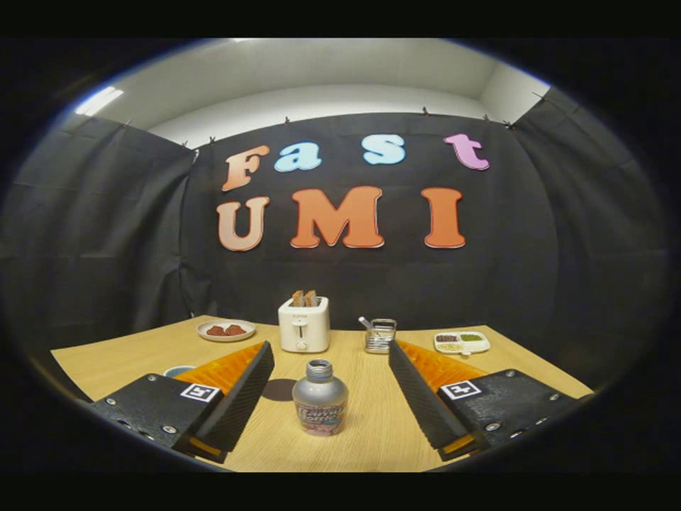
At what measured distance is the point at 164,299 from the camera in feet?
2.737

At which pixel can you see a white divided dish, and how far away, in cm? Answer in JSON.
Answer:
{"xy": [462, 342], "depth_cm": 54.6}

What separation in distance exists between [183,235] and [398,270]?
100.5cm

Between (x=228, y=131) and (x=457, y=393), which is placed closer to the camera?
(x=457, y=393)

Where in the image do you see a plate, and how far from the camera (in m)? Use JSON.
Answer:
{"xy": [225, 330], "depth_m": 0.721}

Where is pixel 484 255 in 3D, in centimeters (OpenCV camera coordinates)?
(56.5, -0.8, 78.8)

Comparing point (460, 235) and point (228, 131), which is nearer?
point (460, 235)

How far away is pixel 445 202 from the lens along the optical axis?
2.713 feet

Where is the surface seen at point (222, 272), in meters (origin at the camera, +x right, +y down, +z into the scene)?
(-0.556, 0.086, 0.995)

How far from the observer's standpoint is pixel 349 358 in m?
0.564

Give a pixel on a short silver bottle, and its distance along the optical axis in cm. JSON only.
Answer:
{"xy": [320, 399], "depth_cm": 22.9}

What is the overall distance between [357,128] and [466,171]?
51.9cm

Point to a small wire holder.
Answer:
(380, 336)

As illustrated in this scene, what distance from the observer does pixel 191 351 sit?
20.42 inches

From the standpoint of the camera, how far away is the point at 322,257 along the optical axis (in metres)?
0.909

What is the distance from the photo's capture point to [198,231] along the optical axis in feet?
3.164

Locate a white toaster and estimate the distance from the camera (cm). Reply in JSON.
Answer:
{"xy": [303, 324], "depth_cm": 55.4}

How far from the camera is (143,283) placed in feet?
2.423

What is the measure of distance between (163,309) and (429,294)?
3.804ft

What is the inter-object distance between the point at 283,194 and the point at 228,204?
29.1 centimetres

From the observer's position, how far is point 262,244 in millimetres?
960

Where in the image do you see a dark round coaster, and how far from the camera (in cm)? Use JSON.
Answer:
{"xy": [279, 389], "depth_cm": 41.4}
